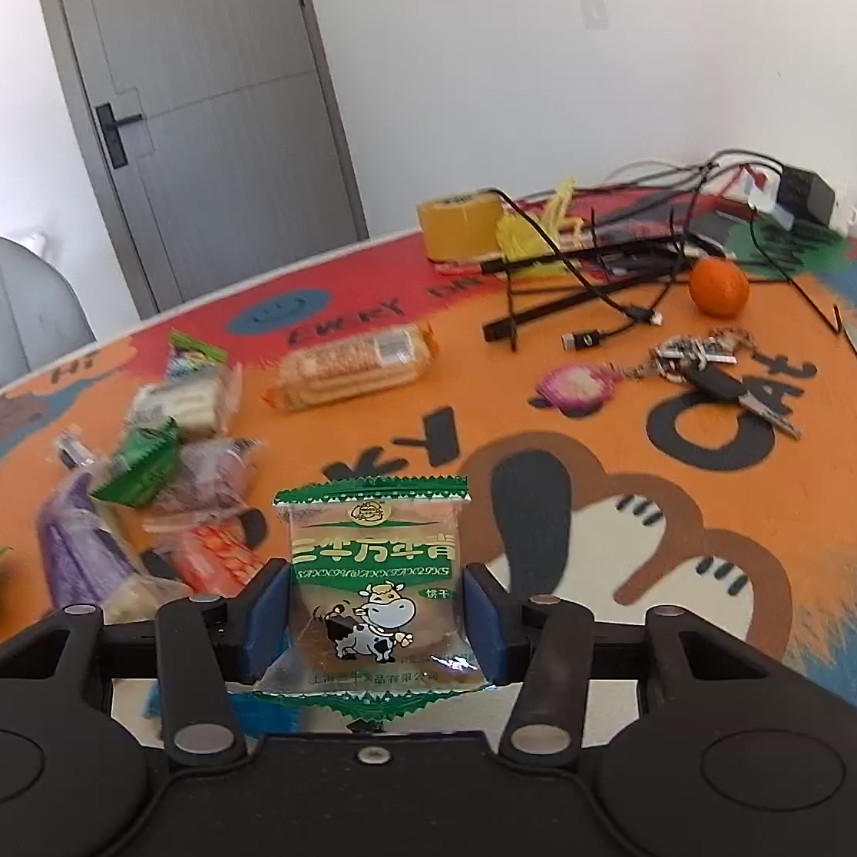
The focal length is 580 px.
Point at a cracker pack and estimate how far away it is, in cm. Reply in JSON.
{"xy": [354, 368], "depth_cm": 32.5}
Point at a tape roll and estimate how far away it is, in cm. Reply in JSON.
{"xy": [458, 226], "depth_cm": 48.3}
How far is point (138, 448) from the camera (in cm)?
27.9
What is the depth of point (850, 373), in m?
0.248
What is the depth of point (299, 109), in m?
1.746
